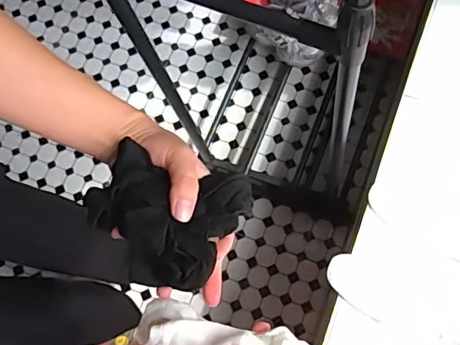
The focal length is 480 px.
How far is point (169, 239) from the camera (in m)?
0.34
